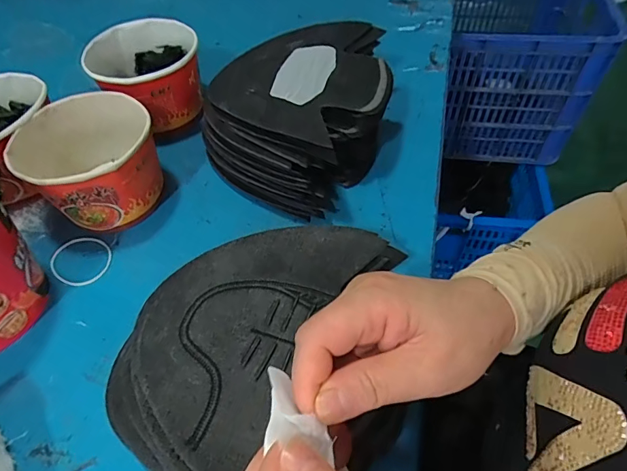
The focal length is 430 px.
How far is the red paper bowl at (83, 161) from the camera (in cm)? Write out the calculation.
Edge pixels: (4, 160), (159, 160)
Physical size ≈ 14.7 cm
Size in the image = 159 − 4 = 155 px
Depth = focal length × physical size / size in the image = 430 × 14.7 / 155 = 40.8 cm
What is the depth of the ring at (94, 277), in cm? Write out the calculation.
Edge pixels: (49, 262), (111, 262)
Physical size ≈ 5.7 cm
Size in the image = 111 − 49 = 62 px
Depth = focal length × physical size / size in the image = 430 × 5.7 / 62 = 39.5 cm
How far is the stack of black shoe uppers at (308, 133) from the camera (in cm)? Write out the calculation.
Edge pixels: (308, 26), (308, 221)
Physical size ≈ 20.2 cm
Size in the image = 221 − 26 = 195 px
Depth = focal length × physical size / size in the image = 430 × 20.2 / 195 = 44.5 cm
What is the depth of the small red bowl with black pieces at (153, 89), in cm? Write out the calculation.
Edge pixels: (81, 67), (199, 68)
Physical size ≈ 13.3 cm
Size in the image = √((199 − 81)² + (68 − 67)²) = 118 px
Depth = focal length × physical size / size in the image = 430 × 13.3 / 118 = 48.5 cm
